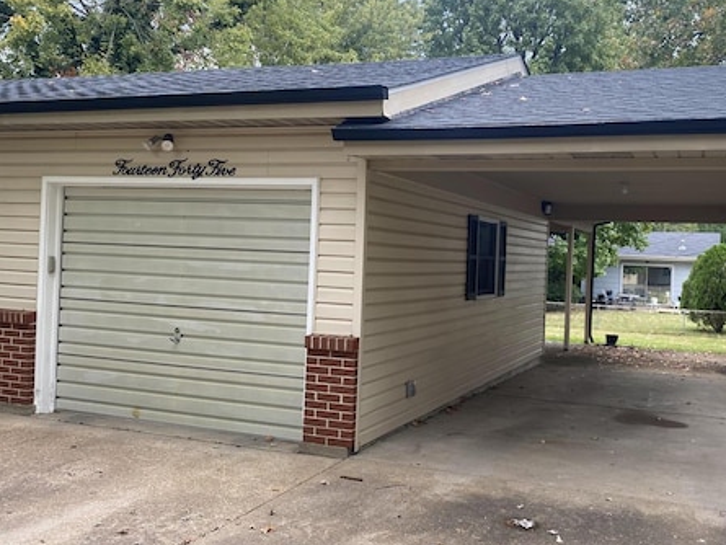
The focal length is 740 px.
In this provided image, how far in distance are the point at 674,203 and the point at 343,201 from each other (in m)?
6.52

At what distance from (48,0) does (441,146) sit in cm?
1788

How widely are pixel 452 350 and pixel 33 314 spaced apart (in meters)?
4.31

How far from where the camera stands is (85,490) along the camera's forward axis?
510 cm

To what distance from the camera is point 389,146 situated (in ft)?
18.3

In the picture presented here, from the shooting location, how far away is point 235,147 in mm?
6510

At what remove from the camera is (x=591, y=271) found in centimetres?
1565

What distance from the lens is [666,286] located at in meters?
33.8

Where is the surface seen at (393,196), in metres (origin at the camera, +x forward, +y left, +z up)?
(6.61, -0.28, 0.67)

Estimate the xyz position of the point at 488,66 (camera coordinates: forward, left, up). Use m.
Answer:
(8.22, -1.40, 2.30)

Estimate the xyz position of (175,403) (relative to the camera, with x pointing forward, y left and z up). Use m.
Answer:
(6.96, 1.71, -1.20)

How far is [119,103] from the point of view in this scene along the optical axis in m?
6.25

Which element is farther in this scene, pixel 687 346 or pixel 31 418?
pixel 687 346

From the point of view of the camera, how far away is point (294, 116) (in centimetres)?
576

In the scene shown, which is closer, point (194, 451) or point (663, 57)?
point (194, 451)

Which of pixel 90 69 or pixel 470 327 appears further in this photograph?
pixel 90 69

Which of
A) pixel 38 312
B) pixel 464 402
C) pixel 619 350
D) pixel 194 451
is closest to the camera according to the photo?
pixel 194 451

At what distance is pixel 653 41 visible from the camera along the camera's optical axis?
53.8 ft

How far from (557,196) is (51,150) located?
270 inches

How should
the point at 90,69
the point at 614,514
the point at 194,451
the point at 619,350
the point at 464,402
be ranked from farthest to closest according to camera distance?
1. the point at 90,69
2. the point at 619,350
3. the point at 464,402
4. the point at 194,451
5. the point at 614,514

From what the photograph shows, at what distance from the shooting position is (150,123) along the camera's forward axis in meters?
6.34

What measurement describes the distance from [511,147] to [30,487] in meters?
3.99

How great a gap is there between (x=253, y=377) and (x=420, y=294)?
184 cm
